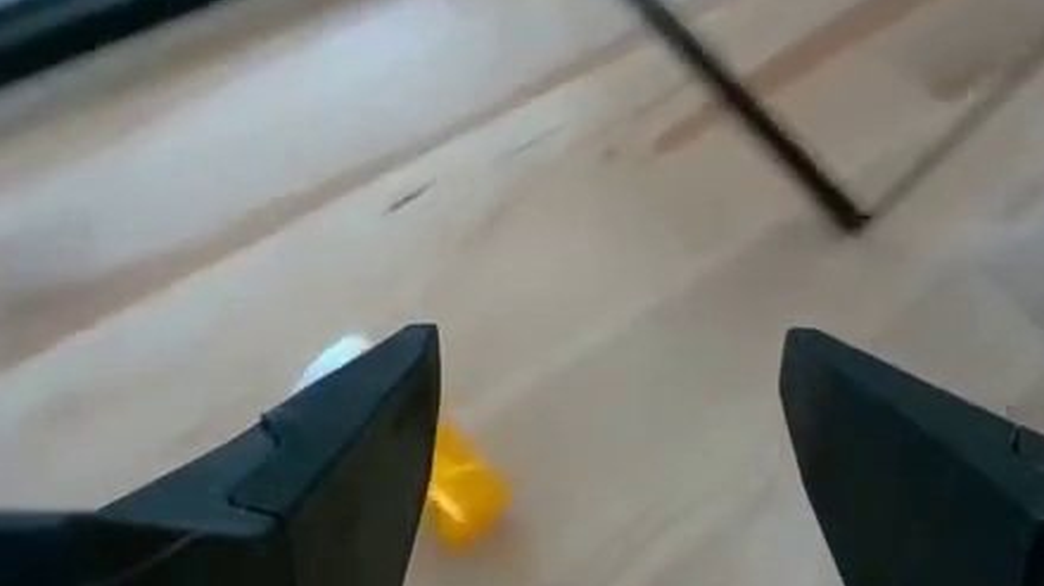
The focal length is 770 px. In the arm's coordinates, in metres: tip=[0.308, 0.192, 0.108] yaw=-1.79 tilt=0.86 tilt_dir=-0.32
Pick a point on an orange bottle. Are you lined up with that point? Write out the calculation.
Orange bottle: pixel (449, 489)
Going straight down, the gripper lands at: (547, 506)
Gap right in the picture ≈ -0.027 m
Gap up in the picture ≈ 0.003 m
Picture right, in the arm's axes = (cos(yaw), sin(yaw)) = (cos(-1.79), sin(-1.79)) = (-0.217, -0.976)
Picture up, in the arm's axes = (-sin(yaw), cos(yaw)) = (0.976, -0.217)
Move = gap right · picture right + gap up · picture up = -0.027 · (-0.217, -0.976) + 0.003 · (0.976, -0.217) = (0.009, 0.026) m
New position = tip + move = (0.308, 0.192) + (0.009, 0.026) = (0.317, 0.218) m
Distance to move = √(0.009² + 0.026²) = 0.028 m
Lined up (within 0.02 m)? 0.028 ≥ 0.02, so no
